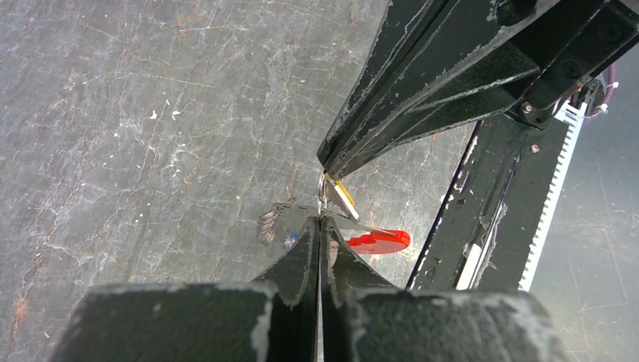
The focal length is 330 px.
Prompt: How far is the point at [158, 17] from where the picture was taken? [inches] Roughly is fine. Spell it out.
Response: sixteen inches

Prompt: Find the distance between the point at [250, 22] and the camera. [inches] Roughly is fine. Spell it out.
Response: seventeen inches

Prompt: The point at [103, 107] — depth? [inches] Roughly is fine. Spell it out.
Response: fifteen inches

Prompt: Judging from the image, how far is the point at [158, 17] from the point at [5, 206]? [inches] Roughly is fine. Spell it out.
Response: eleven inches

Prompt: Next, the distance between the point at [250, 22] and the point at [400, 238]. [inches] Roughly is fine. Spell it out.
Response: fifteen inches

